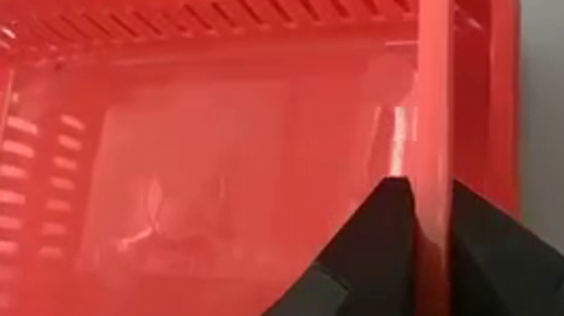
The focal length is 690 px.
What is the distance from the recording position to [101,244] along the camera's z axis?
0.186 metres

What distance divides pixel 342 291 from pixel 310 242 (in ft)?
0.303

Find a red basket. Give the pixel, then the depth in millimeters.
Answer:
(97, 124), 191 millimeters

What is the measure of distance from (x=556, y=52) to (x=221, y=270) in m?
0.111

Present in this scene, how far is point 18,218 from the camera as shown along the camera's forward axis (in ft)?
0.640

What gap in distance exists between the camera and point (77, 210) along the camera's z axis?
0.190 m

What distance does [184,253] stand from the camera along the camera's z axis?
176mm

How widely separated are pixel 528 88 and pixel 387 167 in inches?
2.61

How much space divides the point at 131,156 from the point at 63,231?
2.7 cm

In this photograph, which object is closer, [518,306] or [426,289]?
[518,306]

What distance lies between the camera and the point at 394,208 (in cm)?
9.3

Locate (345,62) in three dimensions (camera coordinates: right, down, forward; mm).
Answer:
(15, -23, 164)

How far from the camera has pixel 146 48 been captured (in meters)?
0.185

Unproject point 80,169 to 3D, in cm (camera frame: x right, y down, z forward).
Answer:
(-5.3, 0.3, 19.1)

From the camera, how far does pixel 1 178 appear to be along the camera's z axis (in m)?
0.198

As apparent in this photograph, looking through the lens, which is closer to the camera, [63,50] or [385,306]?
[385,306]

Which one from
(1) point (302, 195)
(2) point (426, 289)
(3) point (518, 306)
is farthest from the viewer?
(1) point (302, 195)

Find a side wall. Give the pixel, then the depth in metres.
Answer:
(430, 114), 0.093 metres

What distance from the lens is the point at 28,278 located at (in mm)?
192
